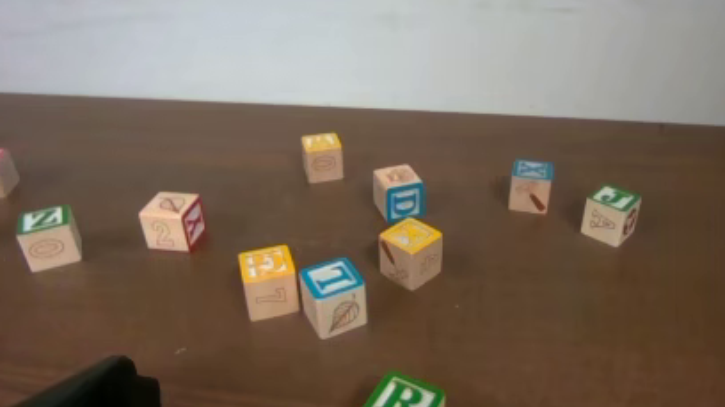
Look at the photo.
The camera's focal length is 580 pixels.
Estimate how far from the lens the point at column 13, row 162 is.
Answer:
22 in
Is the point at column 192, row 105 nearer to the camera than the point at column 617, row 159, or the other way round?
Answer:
the point at column 617, row 159
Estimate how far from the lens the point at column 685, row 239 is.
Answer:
16 in
